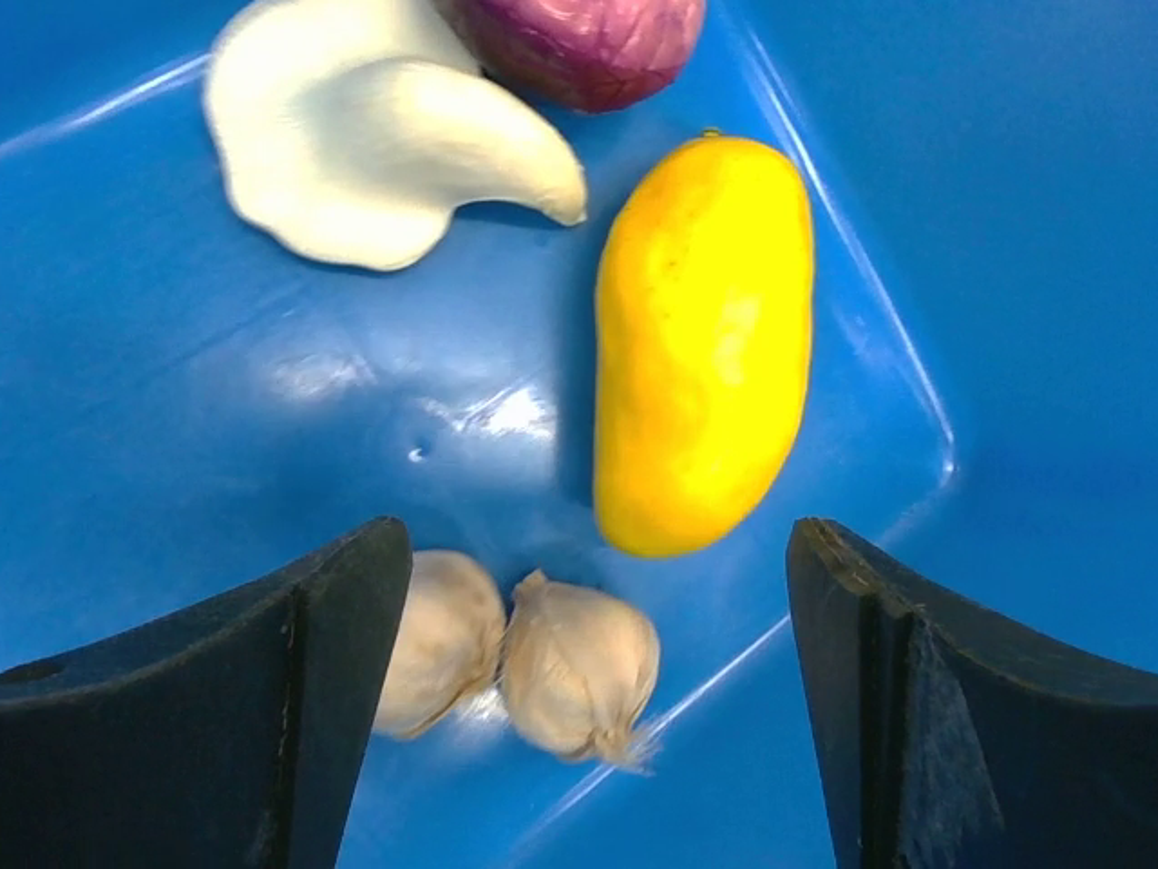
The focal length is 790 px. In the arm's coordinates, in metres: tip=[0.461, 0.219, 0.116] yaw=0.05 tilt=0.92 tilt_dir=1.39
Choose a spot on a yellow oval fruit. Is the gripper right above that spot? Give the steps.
Yellow oval fruit: at (701, 344)
Spot straight below the gripper: (516, 501)
Offset right in the image ≈ 0.038 m
Offset up in the image ≈ 0.042 m
Image right, in the arm's axes = (cos(yaw), sin(yaw)) = (cos(0.05), sin(0.05)) = (0.999, 0.050)
Image up, in the arm's axes = (-sin(yaw), cos(yaw)) = (-0.050, 0.999)
Move = offset right × image right + offset up × image up = 0.038 × (0.999, 0.050) + 0.042 × (-0.050, 0.999) = (0.036, 0.044) m
Target = tip + move = (0.461, 0.219) + (0.036, 0.044) = (0.497, 0.263) m
Distance to move = √(0.036² + 0.044²) = 0.057 m
Lined up (within 0.02 m)? 0.057 ≥ 0.02, so no
